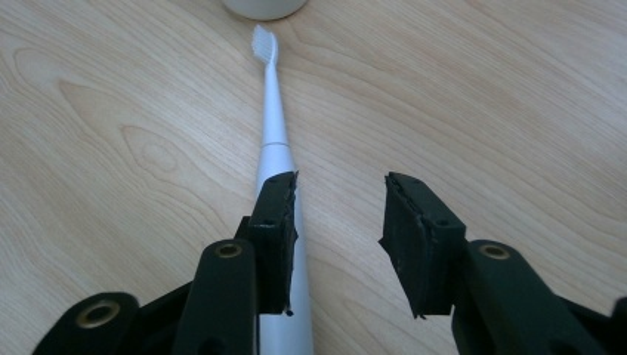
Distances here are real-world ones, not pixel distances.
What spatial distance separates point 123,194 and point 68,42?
121 millimetres

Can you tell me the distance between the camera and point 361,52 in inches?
8.55

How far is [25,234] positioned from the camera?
0.173 metres

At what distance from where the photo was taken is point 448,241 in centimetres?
7.1

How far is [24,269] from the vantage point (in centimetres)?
16.7

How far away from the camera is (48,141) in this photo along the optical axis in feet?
0.628

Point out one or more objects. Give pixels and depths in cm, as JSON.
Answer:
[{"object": "toothbrush", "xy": [272, 126], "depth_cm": 18.8}]

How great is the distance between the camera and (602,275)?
17.2 cm

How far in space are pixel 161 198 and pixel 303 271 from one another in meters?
0.090

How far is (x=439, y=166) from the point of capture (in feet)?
0.628

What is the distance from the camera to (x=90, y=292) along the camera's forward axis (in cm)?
16.4

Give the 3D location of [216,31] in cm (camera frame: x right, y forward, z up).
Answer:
(-6.6, 22.1, 10.0)

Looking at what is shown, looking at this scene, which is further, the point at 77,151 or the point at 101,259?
the point at 77,151

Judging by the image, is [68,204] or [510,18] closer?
[68,204]

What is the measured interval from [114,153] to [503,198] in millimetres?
230

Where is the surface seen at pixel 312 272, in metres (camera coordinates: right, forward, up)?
(0.000, 0.170, -0.051)

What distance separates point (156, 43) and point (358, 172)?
16.2 cm

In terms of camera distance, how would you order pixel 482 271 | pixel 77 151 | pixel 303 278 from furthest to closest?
pixel 77 151 > pixel 303 278 > pixel 482 271
